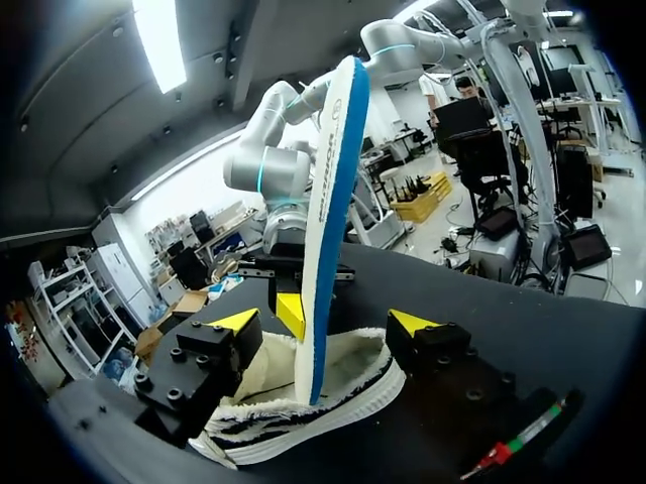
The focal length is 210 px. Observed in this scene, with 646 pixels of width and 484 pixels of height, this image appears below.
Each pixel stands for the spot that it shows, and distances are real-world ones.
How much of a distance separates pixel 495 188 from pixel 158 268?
5595mm

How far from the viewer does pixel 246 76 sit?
2621mm

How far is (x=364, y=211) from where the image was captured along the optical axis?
1986 mm

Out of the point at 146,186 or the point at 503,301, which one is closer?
the point at 503,301

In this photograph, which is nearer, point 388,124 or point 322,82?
point 322,82

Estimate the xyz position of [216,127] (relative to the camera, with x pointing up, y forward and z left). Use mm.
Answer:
(2280, 3624, 2267)

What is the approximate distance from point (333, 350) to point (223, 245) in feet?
14.595

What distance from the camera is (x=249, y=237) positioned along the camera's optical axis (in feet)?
14.135

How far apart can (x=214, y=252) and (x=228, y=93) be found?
129.10 inches

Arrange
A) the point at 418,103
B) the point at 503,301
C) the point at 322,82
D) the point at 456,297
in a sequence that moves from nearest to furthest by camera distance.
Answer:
the point at 503,301, the point at 456,297, the point at 322,82, the point at 418,103

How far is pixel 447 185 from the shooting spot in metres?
2.424

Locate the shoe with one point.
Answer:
[300,407]

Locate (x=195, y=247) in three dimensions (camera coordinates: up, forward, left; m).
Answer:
(-0.236, 3.905, 2.732)

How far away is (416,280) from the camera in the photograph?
0.913 feet

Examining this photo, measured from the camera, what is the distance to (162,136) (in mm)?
3088

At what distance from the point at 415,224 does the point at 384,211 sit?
44.7 centimetres

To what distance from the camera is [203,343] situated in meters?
0.062

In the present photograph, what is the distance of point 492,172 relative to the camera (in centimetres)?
122.3

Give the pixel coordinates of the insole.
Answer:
[328,202]
